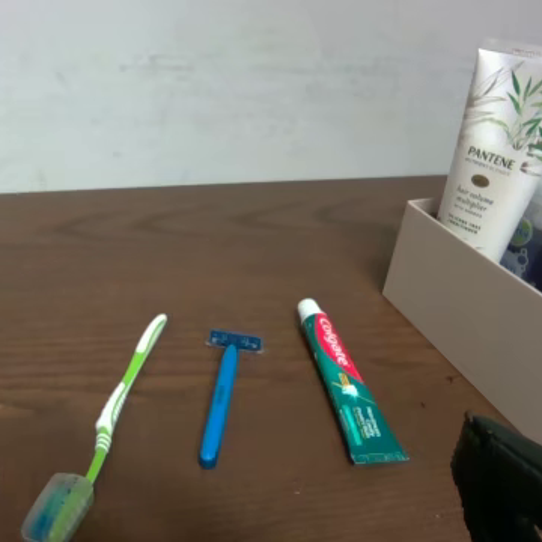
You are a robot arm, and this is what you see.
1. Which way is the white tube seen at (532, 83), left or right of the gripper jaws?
Right
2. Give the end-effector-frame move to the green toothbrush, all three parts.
7.8cm left, 14.3cm down and 9.1cm forward
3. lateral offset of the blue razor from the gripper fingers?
0.9cm right
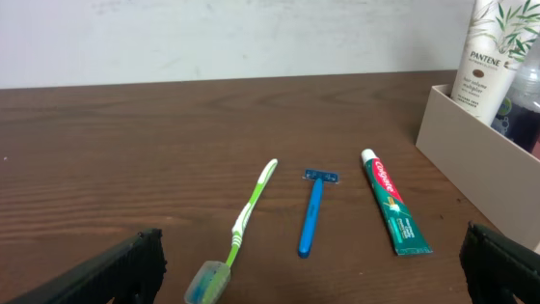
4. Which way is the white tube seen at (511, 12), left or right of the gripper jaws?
Right
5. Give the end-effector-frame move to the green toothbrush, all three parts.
7.5cm left, 14.1cm down and 9.9cm forward
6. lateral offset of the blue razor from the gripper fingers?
0.9cm right
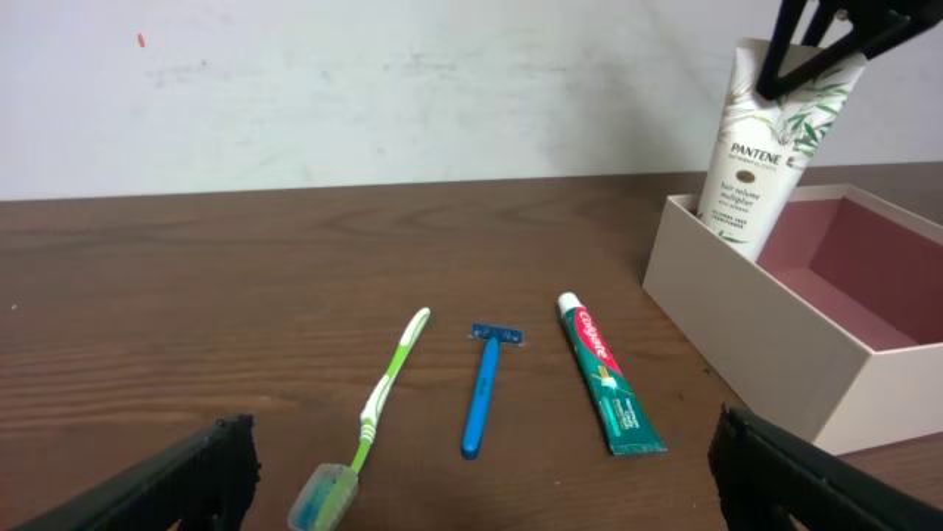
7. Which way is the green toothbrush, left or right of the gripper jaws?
Left
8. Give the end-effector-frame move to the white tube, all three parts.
19.0cm right, 1.5cm up and 24.2cm forward
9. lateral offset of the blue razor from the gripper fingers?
1.5cm right
